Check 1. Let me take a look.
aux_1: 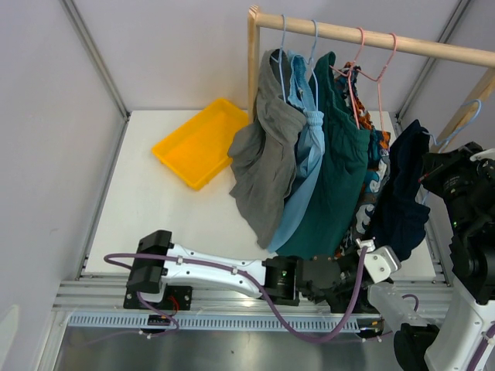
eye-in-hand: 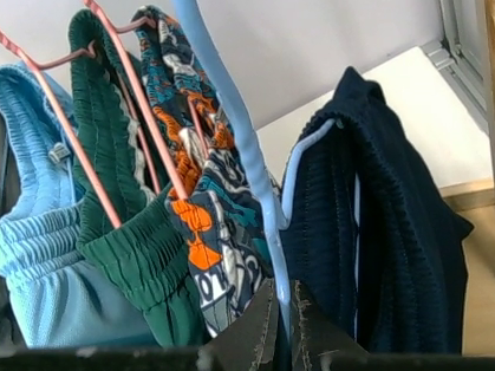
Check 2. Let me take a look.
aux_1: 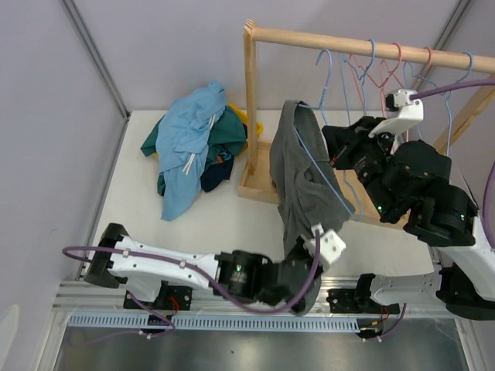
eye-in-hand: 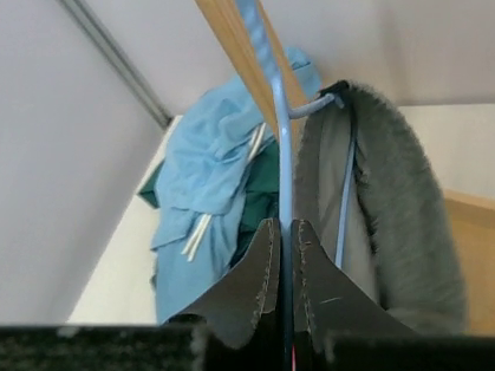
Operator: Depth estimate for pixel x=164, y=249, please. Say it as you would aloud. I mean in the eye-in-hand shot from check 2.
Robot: Seventy-three centimetres.
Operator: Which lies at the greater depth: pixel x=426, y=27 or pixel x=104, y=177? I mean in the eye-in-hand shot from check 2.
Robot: Pixel x=104, y=177.
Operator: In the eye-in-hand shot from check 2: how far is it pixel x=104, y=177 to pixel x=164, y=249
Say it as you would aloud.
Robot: Thirty-three centimetres.
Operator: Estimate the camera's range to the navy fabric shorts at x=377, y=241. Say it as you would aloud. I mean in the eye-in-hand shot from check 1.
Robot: Twenty-four centimetres.
